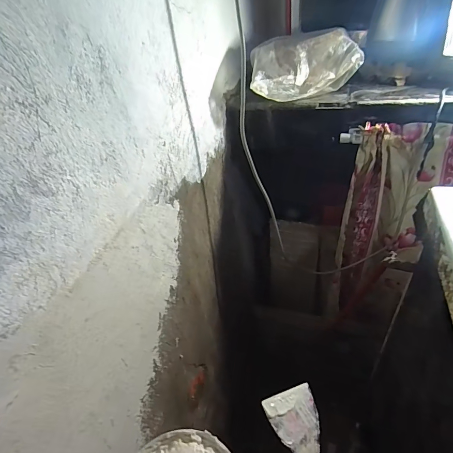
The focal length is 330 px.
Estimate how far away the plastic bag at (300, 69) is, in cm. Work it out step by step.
Endpoints: (251, 75), (364, 55)
True size ≈ 26.7 cm
Apparent size = √((364 − 251)² + (75 − 55)²) = 115 px
Distance from the camera = focal length × true size / apparent size = 330 × 26.7 / 115 = 76.6 cm
